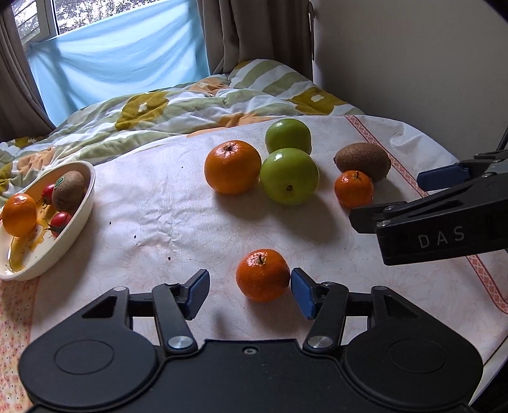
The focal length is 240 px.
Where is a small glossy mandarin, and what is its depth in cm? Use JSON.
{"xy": [263, 275], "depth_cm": 14.1}
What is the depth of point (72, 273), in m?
0.188
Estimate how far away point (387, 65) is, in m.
0.675
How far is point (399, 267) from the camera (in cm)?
17.3
